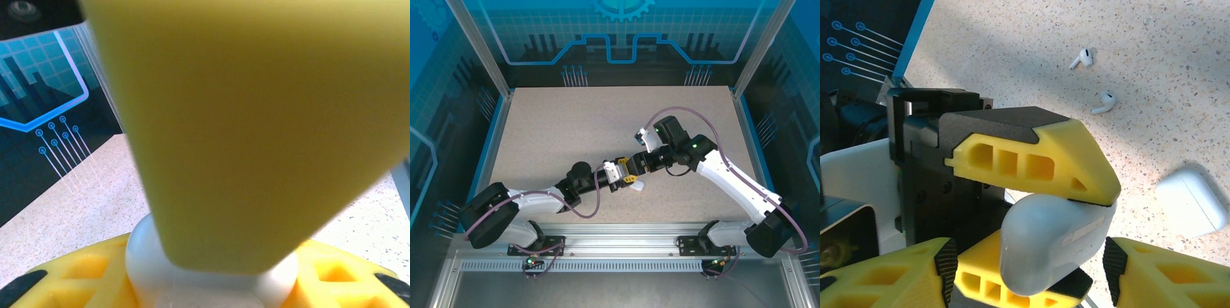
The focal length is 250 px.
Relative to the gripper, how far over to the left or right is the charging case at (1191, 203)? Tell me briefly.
Approximately 14.9 cm right.

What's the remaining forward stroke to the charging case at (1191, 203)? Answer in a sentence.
It's 11.6 cm.

